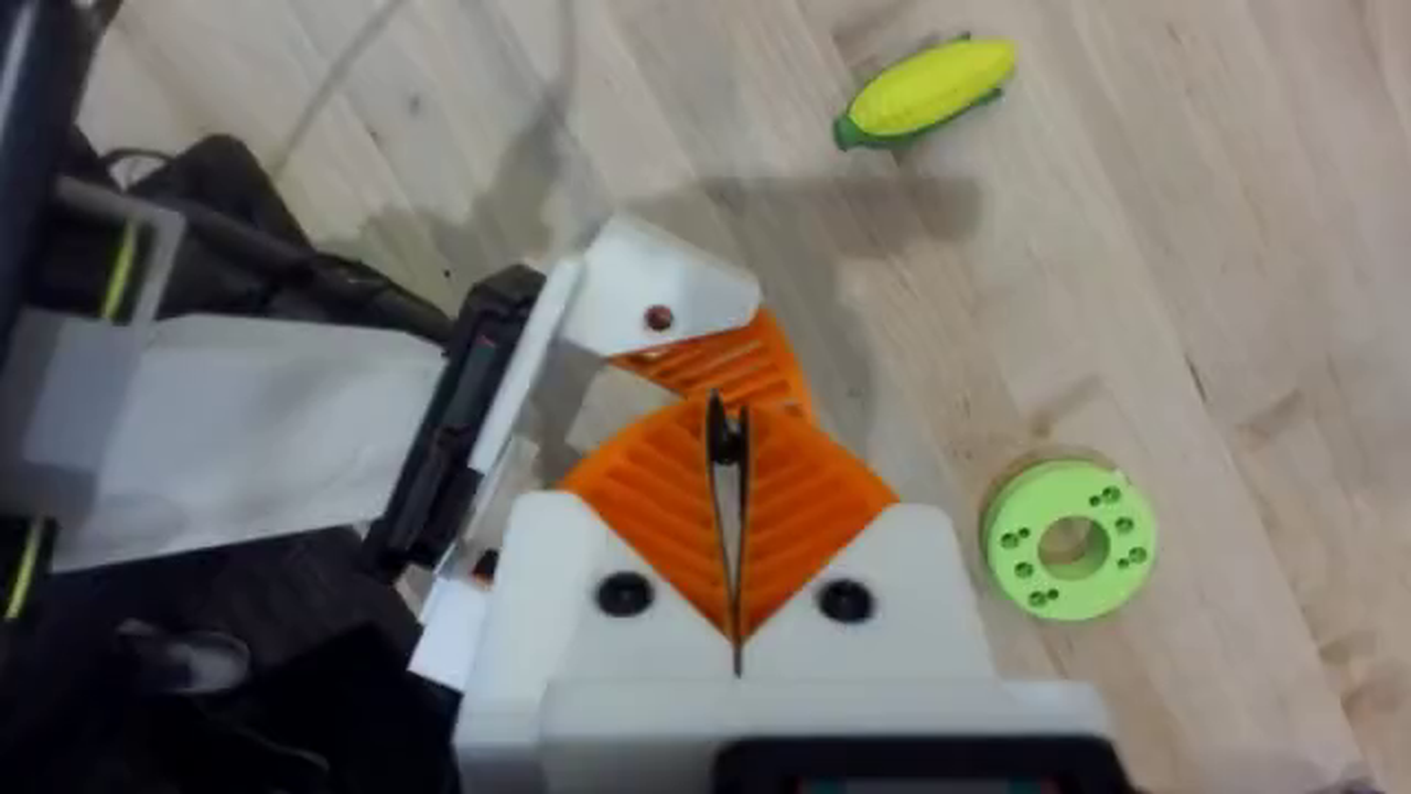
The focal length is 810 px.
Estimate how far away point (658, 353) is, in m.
0.254
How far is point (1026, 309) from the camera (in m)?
0.428
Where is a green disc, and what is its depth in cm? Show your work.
Position in the image: (1065, 495)
Endpoints: (1010, 598), (1128, 479)
Apparent size = √((1128 - 1010)² + (598 - 479)²) = 168 px
True size ≈ 8.8 cm
Depth = focal length × true size / apparent size = 810 × 8.8 / 168 = 42.4 cm
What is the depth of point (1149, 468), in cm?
44.4
